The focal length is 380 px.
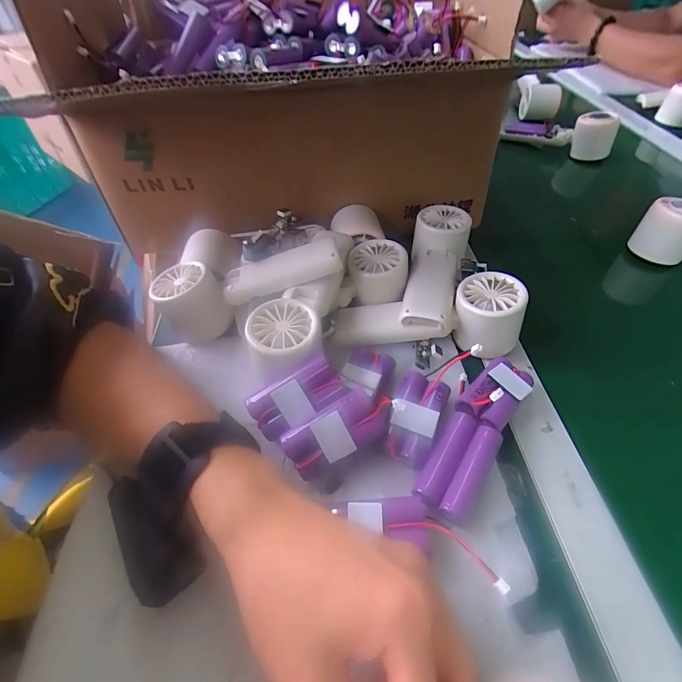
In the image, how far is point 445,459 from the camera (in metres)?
0.248

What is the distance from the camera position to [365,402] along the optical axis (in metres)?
0.252

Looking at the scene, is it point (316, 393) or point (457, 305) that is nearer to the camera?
point (316, 393)

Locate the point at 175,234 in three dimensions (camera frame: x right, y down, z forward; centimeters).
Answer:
(-18.8, -12.1, 42.8)

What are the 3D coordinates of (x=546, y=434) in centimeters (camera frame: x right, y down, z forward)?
(15.6, 7.2, 28.6)

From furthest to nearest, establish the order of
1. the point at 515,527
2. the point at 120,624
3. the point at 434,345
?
the point at 434,345 → the point at 515,527 → the point at 120,624

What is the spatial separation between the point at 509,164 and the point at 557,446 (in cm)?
56.9

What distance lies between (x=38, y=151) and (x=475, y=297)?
2.211 meters

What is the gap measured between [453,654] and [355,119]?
0.439 metres

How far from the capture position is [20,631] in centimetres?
23.9

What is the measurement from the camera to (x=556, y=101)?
2.253 ft

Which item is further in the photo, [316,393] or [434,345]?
[434,345]

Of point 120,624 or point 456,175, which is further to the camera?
point 456,175

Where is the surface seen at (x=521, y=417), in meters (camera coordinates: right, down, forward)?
(0.141, 0.060, 0.293)

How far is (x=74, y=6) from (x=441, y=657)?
1.781 feet

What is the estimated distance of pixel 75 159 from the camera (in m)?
1.169

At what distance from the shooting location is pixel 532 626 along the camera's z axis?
0.667 ft

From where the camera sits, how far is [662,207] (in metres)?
0.403

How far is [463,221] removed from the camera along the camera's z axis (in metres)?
0.377

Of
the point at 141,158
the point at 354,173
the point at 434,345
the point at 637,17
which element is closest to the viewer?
the point at 434,345

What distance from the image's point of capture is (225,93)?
1.001ft

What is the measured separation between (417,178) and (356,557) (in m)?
0.511

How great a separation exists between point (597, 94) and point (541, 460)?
37.22 inches
